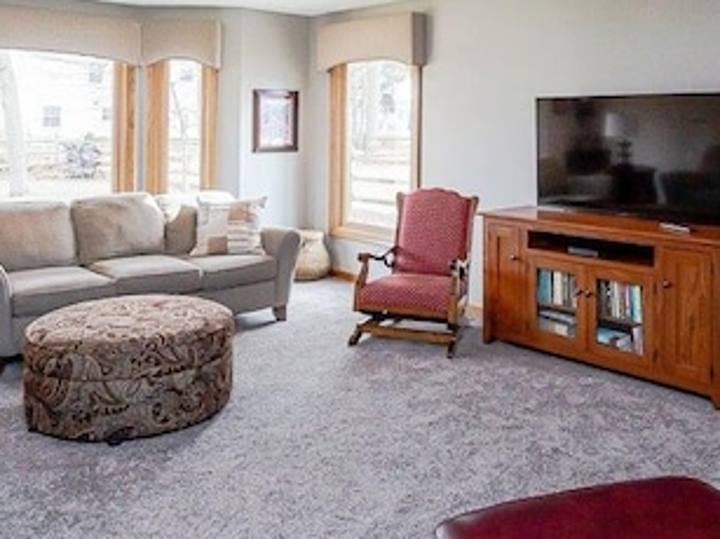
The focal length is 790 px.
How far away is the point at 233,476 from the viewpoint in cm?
313

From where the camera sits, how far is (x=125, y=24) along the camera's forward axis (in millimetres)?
6205

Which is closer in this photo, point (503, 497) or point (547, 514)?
point (547, 514)

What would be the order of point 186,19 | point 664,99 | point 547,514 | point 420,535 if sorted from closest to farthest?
point 547,514 → point 420,535 → point 664,99 → point 186,19

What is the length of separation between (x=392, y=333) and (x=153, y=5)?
11.3ft

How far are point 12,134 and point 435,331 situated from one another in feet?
11.8

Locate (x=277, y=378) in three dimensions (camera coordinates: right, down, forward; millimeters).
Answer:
(-436, 578, 4311)

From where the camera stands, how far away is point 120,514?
2.84 m

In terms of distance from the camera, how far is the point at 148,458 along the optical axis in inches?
130

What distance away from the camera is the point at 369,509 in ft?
9.44

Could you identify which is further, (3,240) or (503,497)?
(3,240)

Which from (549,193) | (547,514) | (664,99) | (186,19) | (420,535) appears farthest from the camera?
(186,19)

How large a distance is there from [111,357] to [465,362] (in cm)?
209

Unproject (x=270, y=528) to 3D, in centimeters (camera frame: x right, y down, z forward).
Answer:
(-30, 87, 275)

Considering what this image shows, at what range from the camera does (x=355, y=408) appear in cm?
387

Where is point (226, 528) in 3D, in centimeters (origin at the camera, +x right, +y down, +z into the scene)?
(-45, 87, 275)

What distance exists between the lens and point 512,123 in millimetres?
5357

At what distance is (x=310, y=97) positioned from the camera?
22.9ft

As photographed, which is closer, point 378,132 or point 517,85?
point 517,85

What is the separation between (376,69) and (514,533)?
524cm

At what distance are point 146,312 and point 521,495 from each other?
1915 millimetres

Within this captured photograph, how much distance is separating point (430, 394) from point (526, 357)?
35.7 inches

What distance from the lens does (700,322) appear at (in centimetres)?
387
